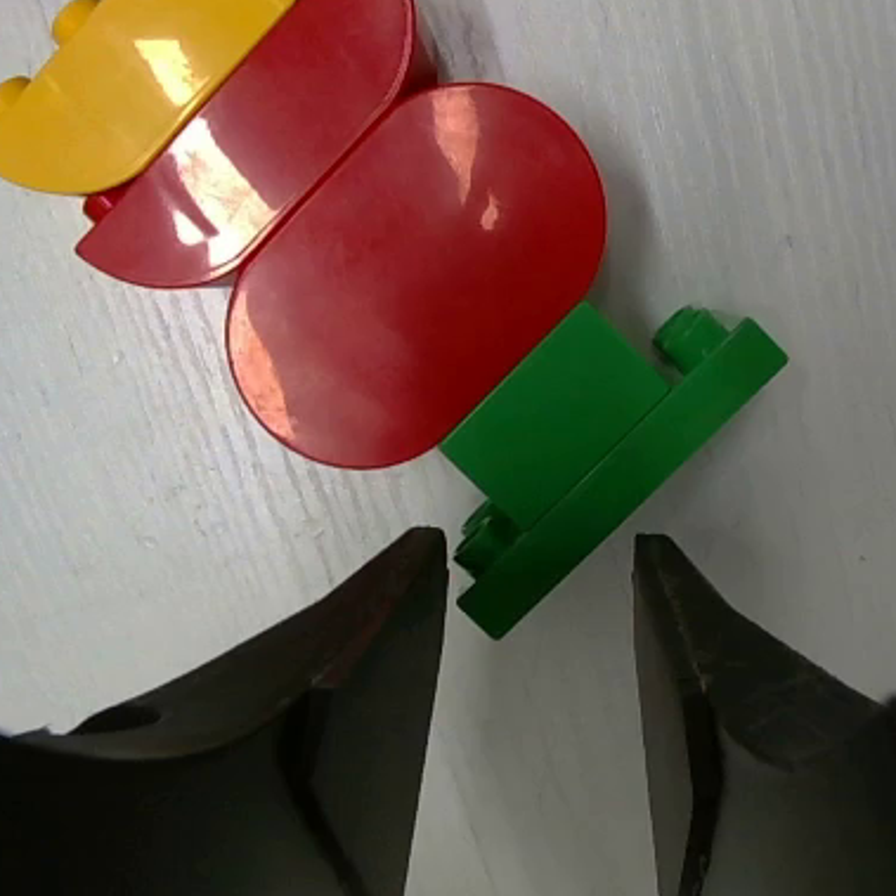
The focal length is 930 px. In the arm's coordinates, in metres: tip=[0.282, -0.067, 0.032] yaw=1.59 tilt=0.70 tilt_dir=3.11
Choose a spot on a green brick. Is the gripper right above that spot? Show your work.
Green brick: at (599, 443)
Going straight down, the gripper lands at: (537, 555)
Gap right in the image ~ 0.010 m
Gap up in the image ~ 0.019 m
Image right, in the arm's axes = (cos(yaw), sin(yaw)) = (cos(1.59), sin(1.59)) = (-0.019, 1.000)
Image up, in the arm's axes = (-sin(yaw), cos(yaw)) = (-1.000, -0.019)
Move = gap right * image right + gap up * image up = 0.010 * (-0.019, 1.000) + 0.019 * (-1.000, -0.019) = (-0.019, 0.010) m
New position = tip + move = (0.282, -0.067) + (-0.019, 0.010) = (0.263, -0.057) m
Distance to move = sqrt((-0.019)**2 + 0.010**2) = 0.021 m
Lined up (within 0.02 m)? 0.021 >= 0.02, so no
